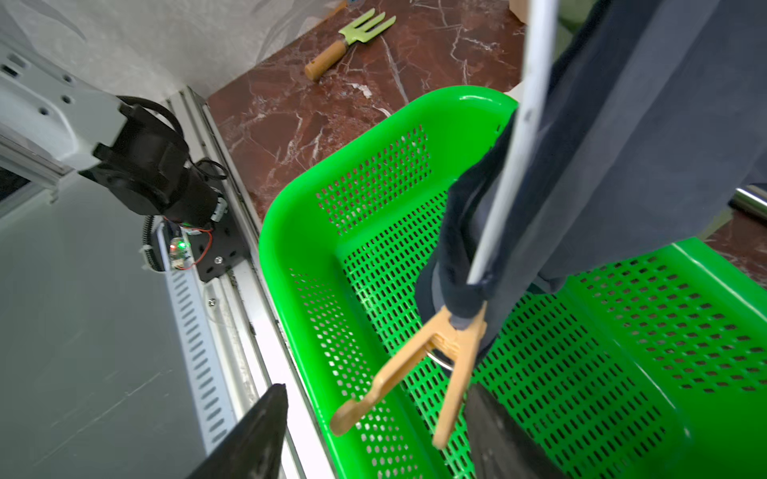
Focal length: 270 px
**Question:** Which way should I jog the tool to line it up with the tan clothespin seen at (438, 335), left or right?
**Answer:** Right for the tan clothespin seen at (438, 335).

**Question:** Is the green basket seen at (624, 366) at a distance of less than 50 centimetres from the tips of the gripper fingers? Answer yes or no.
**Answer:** Yes

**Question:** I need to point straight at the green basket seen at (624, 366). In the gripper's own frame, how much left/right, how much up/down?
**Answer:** It's 21.2 centimetres right and 10.4 centimetres down.

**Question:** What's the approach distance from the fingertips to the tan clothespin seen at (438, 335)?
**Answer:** 1.7 centimetres in the pointing direction.

